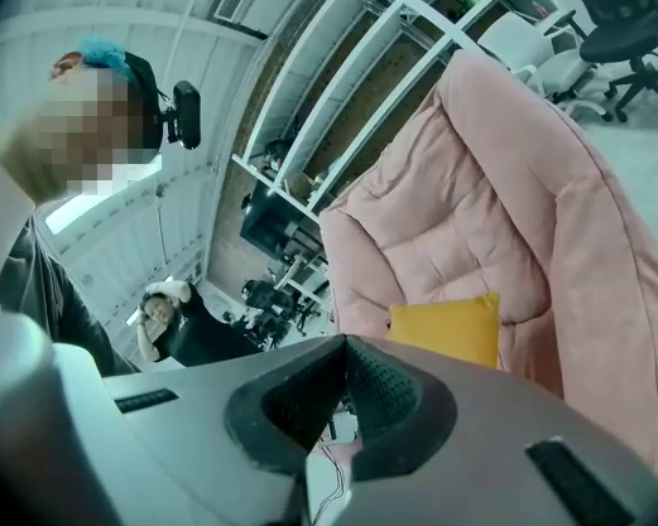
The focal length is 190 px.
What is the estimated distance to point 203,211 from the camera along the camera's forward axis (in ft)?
11.750

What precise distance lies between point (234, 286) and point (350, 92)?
5.256 meters

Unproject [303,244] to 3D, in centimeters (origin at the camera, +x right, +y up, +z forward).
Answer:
(-38.7, 28.5, 290.1)

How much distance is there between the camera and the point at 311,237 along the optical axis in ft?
9.055

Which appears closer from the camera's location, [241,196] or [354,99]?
[354,99]

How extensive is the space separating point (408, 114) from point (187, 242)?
4.882 metres

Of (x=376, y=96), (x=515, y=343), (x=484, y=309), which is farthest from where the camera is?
(x=376, y=96)

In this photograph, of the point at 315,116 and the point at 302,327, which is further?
the point at 302,327

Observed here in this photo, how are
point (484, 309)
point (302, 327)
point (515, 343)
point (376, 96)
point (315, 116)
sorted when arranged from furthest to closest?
point (302, 327) > point (376, 96) > point (315, 116) > point (515, 343) > point (484, 309)

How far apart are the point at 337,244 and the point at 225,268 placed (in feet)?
16.223

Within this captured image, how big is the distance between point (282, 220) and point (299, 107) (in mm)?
1444

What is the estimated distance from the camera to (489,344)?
0.218 metres

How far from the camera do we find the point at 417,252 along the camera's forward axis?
478mm

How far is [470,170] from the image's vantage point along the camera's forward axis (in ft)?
1.008

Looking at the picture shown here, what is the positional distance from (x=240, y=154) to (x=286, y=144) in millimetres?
1270

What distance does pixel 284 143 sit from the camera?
1737mm

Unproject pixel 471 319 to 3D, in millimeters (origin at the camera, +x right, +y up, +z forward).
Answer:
(210, -90, 238)

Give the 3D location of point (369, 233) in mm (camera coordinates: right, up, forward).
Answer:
(124, 89, 574)

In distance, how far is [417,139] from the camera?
0.344 metres

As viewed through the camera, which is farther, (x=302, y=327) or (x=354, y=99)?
(x=302, y=327)

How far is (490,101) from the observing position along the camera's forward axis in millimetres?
183

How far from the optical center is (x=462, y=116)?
0.835ft

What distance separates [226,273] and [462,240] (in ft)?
17.845
